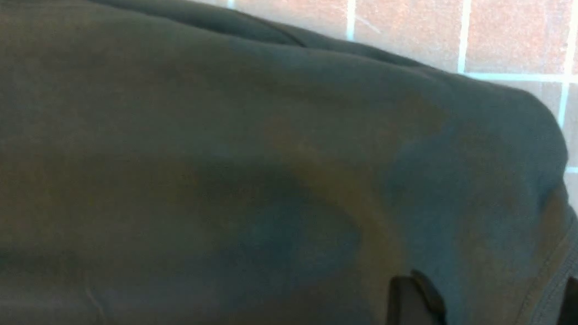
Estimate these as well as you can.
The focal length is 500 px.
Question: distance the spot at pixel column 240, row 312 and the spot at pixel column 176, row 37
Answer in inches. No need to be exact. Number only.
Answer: 4

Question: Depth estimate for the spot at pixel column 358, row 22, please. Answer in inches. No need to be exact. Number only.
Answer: 8

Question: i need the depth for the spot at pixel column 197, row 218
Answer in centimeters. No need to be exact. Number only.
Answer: 20

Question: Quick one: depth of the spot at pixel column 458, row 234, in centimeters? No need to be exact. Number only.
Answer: 21

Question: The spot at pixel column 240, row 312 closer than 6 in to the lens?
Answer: No.

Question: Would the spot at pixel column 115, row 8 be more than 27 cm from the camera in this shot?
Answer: No.

